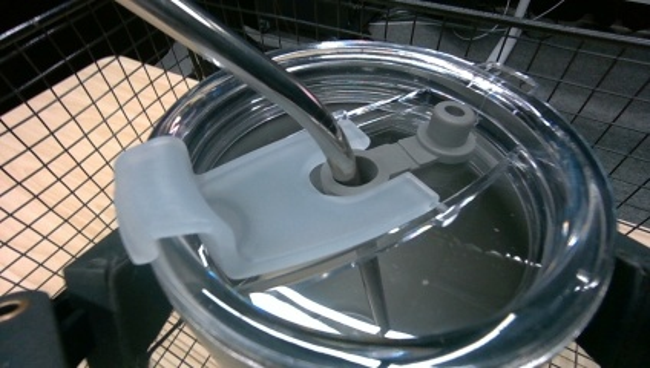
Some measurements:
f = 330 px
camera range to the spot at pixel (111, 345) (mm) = 62
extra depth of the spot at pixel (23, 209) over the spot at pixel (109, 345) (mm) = 231
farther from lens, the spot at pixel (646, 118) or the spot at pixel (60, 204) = spot at pixel (646, 118)
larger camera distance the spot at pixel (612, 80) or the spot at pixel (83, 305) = spot at pixel (612, 80)
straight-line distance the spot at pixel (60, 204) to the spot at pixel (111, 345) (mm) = 314
